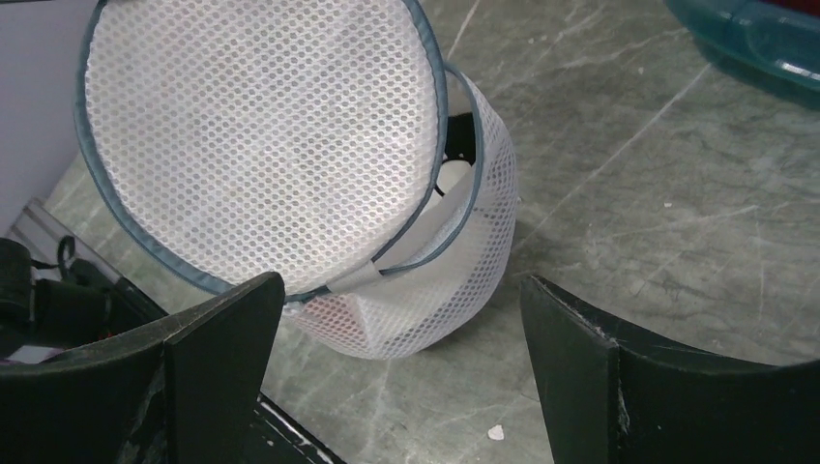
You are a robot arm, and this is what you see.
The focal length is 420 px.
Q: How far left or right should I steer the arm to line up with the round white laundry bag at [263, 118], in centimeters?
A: Left by 6.4 cm
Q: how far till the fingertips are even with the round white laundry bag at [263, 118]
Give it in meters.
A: 0.079 m
